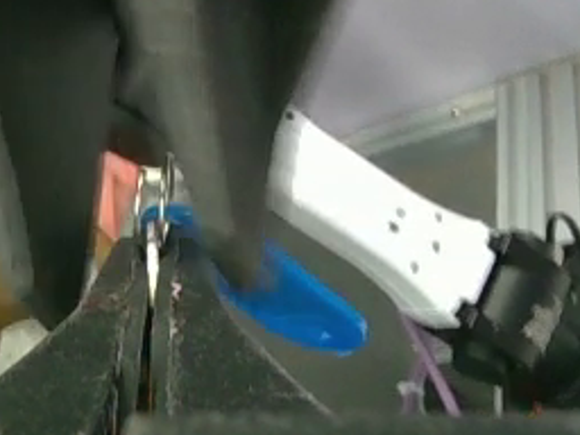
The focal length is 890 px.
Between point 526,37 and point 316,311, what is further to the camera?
point 526,37

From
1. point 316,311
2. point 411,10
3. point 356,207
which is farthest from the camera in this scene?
point 411,10

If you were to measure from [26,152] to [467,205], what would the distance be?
709 millimetres

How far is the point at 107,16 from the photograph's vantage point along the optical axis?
0.524 feet

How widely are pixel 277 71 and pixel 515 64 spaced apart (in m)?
0.729

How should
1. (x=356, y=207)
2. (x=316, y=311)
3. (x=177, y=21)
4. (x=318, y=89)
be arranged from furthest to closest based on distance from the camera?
(x=318, y=89) → (x=356, y=207) → (x=316, y=311) → (x=177, y=21)

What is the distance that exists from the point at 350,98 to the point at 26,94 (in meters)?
0.787

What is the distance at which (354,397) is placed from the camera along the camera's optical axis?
2.498ft

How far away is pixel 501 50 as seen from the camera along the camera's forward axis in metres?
0.819

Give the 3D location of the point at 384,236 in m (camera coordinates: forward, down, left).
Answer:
(0.541, 0.011, -0.055)

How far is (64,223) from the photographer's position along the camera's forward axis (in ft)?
0.416

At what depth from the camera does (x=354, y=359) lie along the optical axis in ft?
2.563

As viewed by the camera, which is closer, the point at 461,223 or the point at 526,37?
the point at 461,223

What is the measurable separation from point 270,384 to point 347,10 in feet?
2.415

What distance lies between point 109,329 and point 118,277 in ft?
0.065

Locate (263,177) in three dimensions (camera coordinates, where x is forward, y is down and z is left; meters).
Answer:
(0.126, -0.006, 0.004)

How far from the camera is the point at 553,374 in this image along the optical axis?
0.626 m

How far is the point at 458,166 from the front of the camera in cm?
83.2

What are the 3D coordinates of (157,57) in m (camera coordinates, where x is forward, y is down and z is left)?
(0.112, -0.021, 0.017)

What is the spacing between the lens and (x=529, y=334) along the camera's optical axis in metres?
0.567

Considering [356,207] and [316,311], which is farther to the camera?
[356,207]

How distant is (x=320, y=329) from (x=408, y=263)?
388 mm

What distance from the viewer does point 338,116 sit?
924 millimetres
